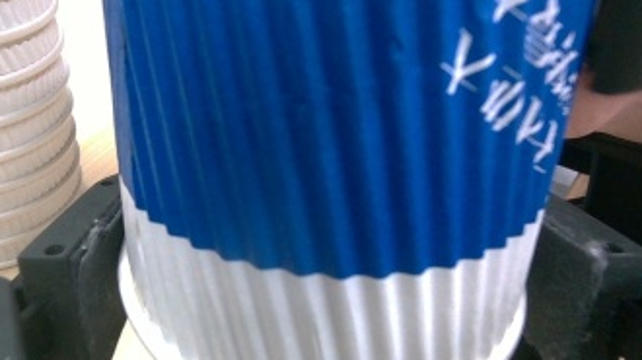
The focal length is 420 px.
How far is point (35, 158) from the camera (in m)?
0.169
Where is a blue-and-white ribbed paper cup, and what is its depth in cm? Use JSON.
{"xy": [345, 63], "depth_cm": 4.3}
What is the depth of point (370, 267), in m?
0.051
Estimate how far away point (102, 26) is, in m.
0.385
